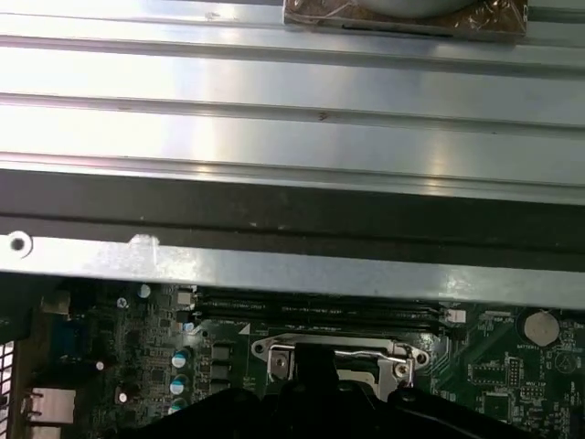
Pick the nearer of point (106, 218) and point (93, 339).
[1] point (106, 218)
[2] point (93, 339)
[1]
How far does point (130, 132) lie from the point of view of this shot?
[1] 34 centimeters
[2] 24 centimeters
[2]
In this picture, how far from the camera is point (257, 135)?
[1] 12 centimeters
[2] 24 centimeters
[3] 47 centimeters
[2]
Guess how far point (318, 167) is from the lens.
[1] 24 centimeters
[2] 12 centimeters
[3] 6 centimeters
[1]
How far is point (540, 137) from me, looking through this camera?
[1] 24 centimeters
[2] 39 centimeters
[3] 15 centimeters
[1]
In the actual world, point (318, 167) is how far from point (256, 28)?
[1] 10 centimeters
[2] 16 centimeters
[1]
Give an estimate of the distance between point (93, 339) and point (257, 135).
[1] 16 centimeters
[2] 166 centimeters
[3] 76 centimeters
[4] 35 centimeters
[1]
